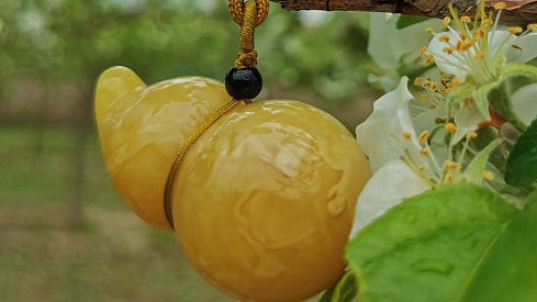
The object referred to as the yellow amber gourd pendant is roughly 2 inches long.
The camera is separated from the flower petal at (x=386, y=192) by 7 inches.
